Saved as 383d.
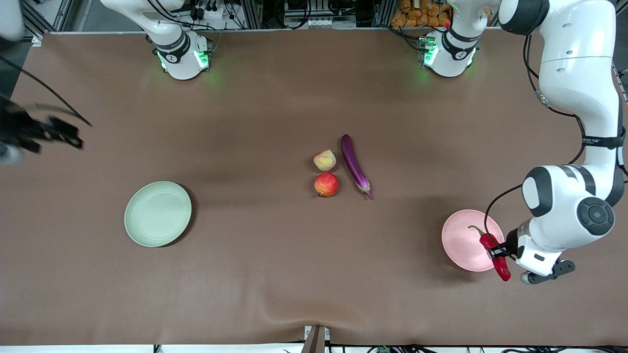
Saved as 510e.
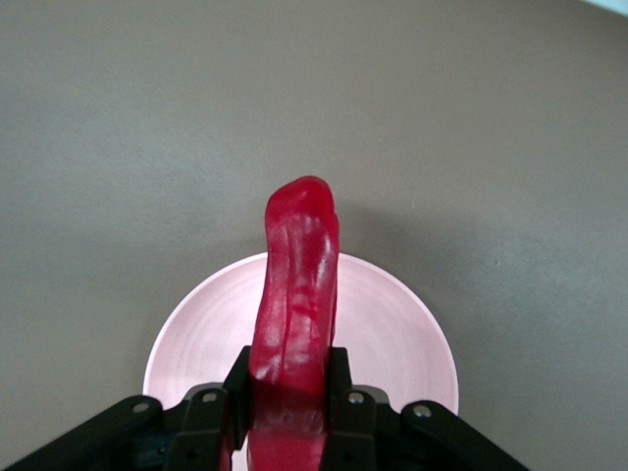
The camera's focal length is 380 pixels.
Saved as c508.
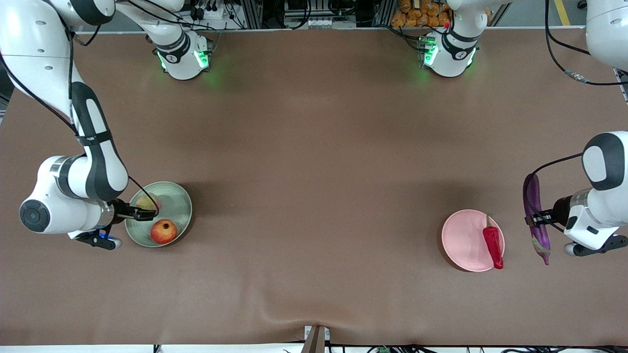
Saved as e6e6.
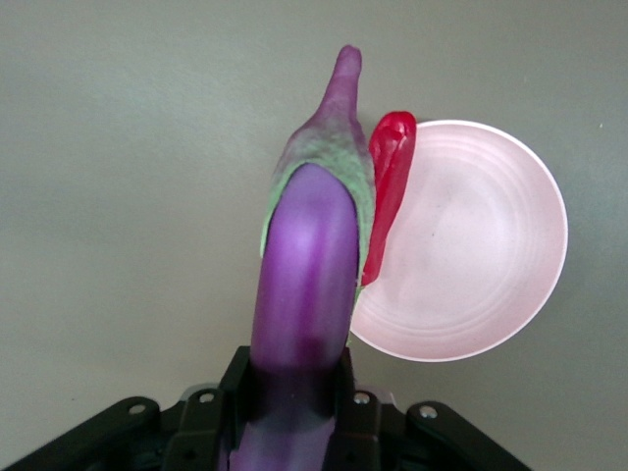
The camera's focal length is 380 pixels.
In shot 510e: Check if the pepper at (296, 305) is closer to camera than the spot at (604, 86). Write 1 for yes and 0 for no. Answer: 1
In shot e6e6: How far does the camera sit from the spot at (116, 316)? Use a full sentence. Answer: The camera sees the spot at (116, 316) at a depth of 34.8 cm.
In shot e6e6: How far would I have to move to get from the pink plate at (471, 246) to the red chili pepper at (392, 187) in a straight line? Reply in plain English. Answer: Straight-line distance, the pink plate at (471, 246) to the red chili pepper at (392, 187): 10.2 cm.
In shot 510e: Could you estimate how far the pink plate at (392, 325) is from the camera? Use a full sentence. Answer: Relative to the camera, the pink plate at (392, 325) sits at a depth of 24.9 cm.
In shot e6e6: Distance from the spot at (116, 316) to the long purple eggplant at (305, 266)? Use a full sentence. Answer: The vector from the long purple eggplant at (305, 266) to the spot at (116, 316) has a length of 30.7 cm.
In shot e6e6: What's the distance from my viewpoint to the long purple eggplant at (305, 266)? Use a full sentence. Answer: Looking through the camera, the long purple eggplant at (305, 266) is about 11.0 cm away.
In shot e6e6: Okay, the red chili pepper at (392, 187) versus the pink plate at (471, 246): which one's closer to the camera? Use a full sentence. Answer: The red chili pepper at (392, 187) and the pink plate at (471, 246) differ in depth, and the closer of them is the red chili pepper.
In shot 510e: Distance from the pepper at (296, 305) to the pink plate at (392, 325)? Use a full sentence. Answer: distance from the pink plate at (392, 325) to the pepper at (296, 305) is roughly 13.6 cm
